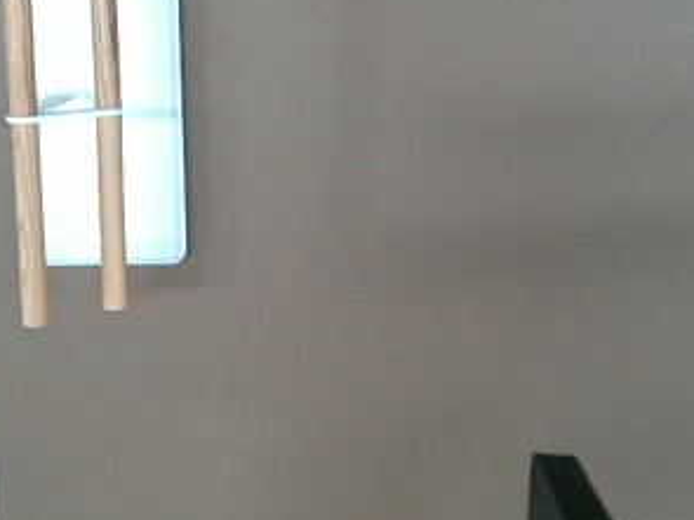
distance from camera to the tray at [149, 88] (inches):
23.9
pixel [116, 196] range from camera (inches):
22.4
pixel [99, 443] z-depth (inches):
26.9
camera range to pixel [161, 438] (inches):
26.9
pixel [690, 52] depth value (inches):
24.8
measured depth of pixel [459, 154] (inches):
25.2
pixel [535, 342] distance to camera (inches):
26.7
